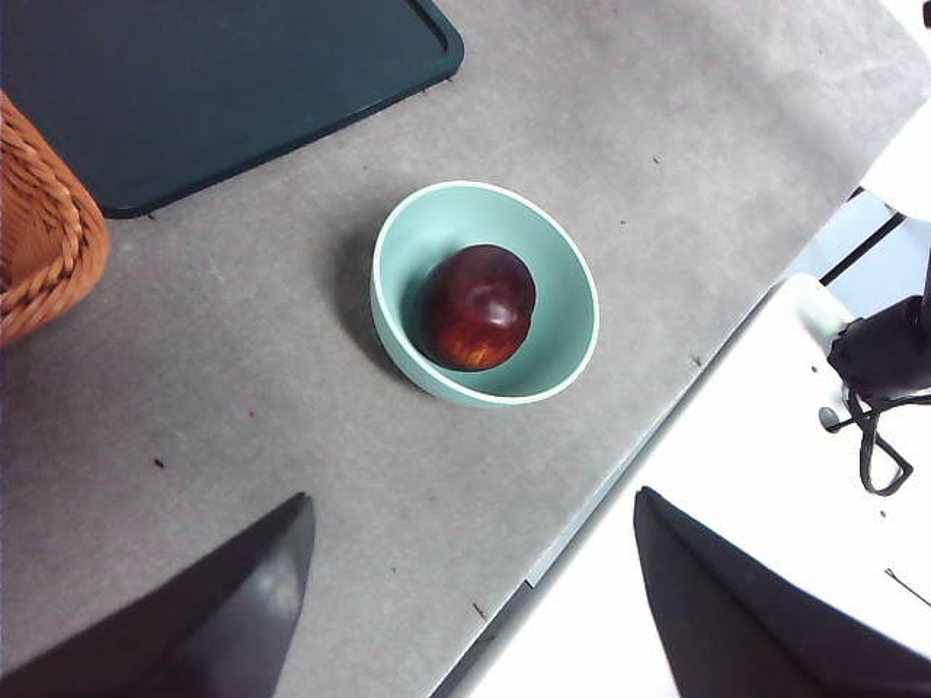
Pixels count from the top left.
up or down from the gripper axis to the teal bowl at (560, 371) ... down
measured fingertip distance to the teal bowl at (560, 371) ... 21.6 cm
